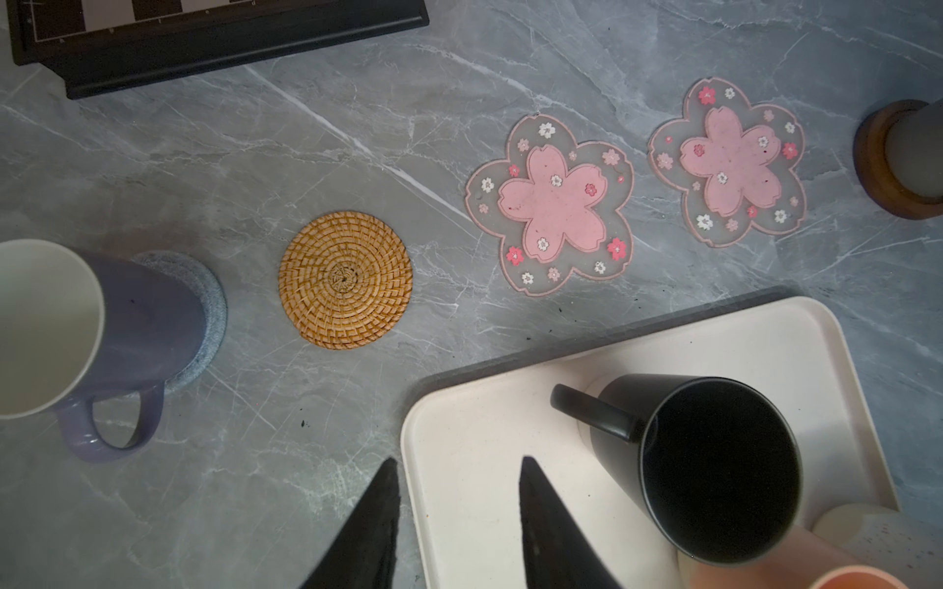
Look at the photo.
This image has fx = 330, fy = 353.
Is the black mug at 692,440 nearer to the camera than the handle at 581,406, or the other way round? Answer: The handle sits closer.
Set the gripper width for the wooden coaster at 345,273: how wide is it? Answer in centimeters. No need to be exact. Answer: Around 11 centimeters across.
